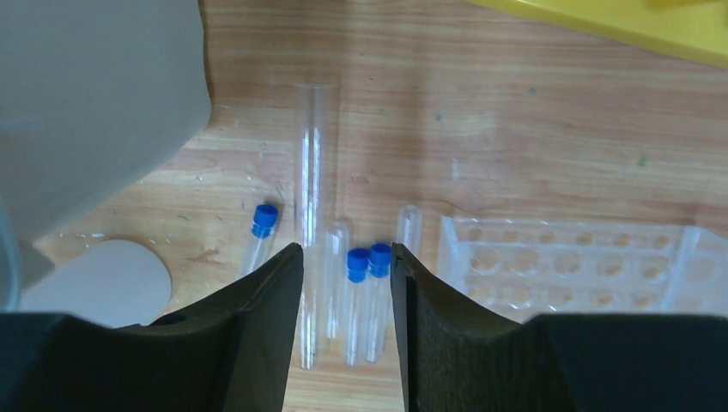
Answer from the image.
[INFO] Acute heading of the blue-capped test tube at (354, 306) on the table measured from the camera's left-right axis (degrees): 88
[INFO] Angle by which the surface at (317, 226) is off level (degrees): 0
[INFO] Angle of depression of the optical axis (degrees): 67
